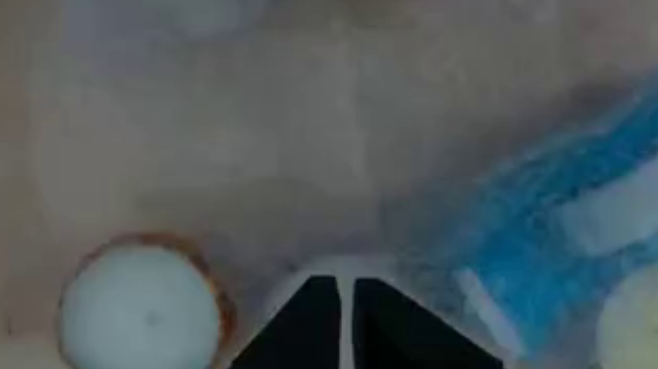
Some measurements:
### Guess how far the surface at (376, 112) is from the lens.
About 25.9 cm from the camera.

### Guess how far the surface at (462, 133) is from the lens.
About 26.2 cm from the camera.

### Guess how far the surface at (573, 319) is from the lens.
About 22.0 cm from the camera.

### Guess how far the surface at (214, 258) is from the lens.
About 24.9 cm from the camera.

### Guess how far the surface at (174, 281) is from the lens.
About 20.5 cm from the camera.

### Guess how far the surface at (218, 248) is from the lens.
About 25.0 cm from the camera.

